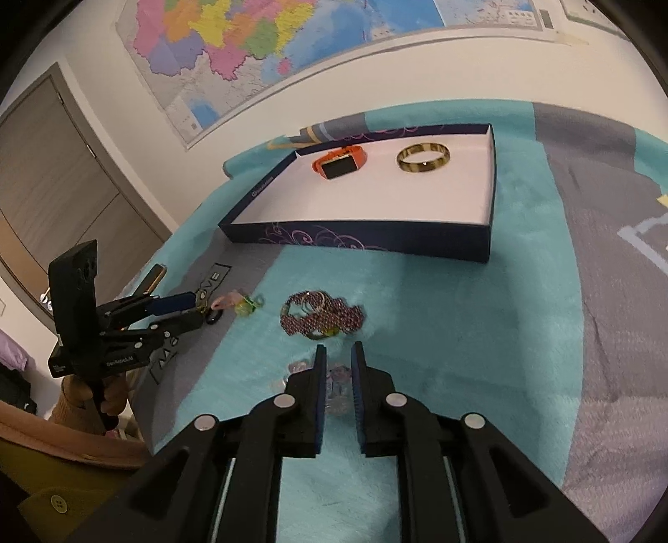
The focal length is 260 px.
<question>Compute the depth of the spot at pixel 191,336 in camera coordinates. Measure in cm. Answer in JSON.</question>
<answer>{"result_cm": 22.6}</answer>
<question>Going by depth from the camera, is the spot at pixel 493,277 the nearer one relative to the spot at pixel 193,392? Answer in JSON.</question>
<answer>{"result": true}</answer>
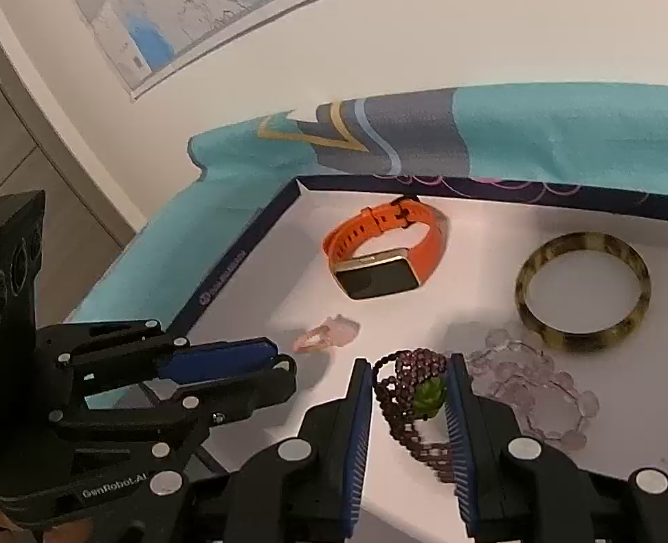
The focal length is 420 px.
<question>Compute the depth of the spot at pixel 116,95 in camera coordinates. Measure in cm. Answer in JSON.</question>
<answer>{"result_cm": 69.5}</answer>
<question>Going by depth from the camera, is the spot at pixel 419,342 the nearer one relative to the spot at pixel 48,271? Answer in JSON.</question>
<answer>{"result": true}</answer>
